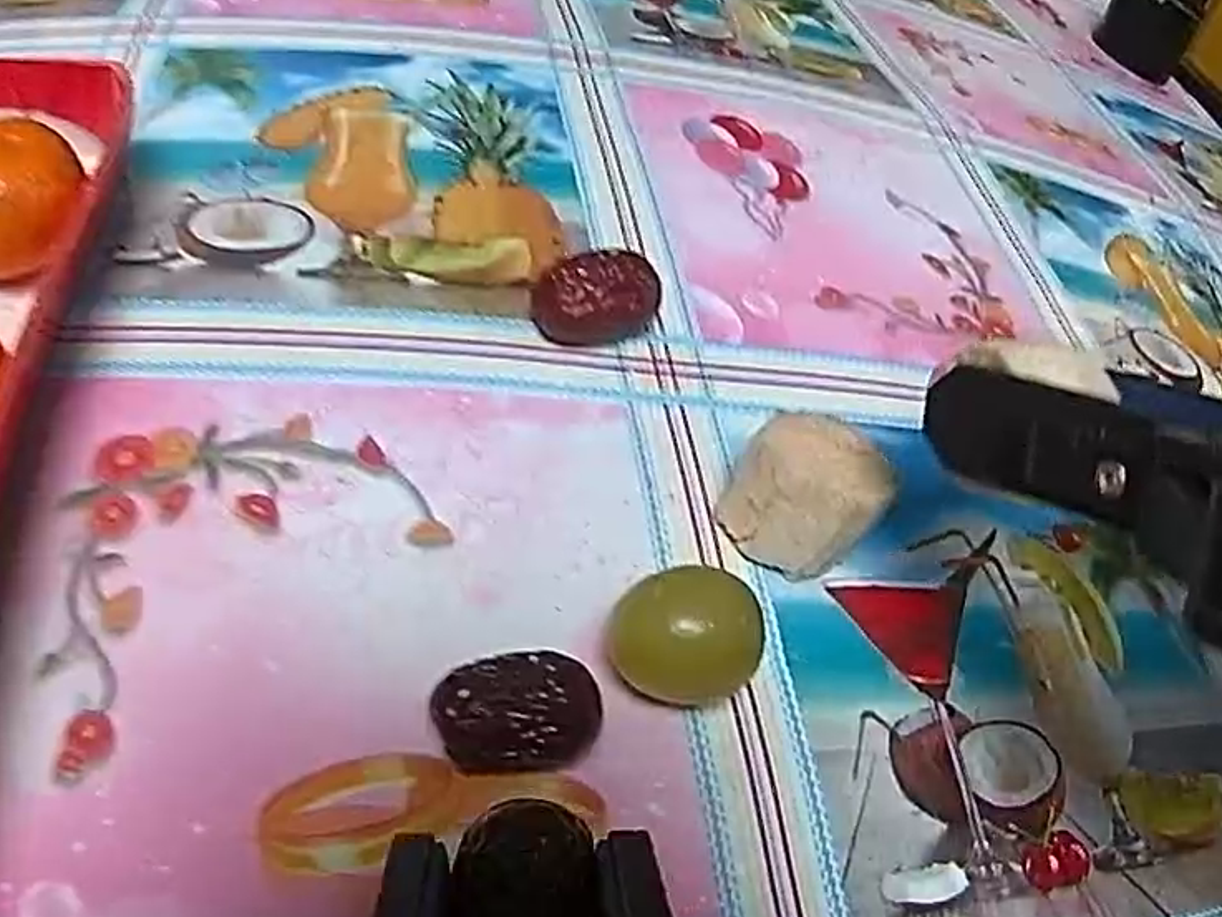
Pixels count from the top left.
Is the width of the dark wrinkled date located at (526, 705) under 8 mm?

no

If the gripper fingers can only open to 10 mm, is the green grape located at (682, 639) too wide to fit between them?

yes

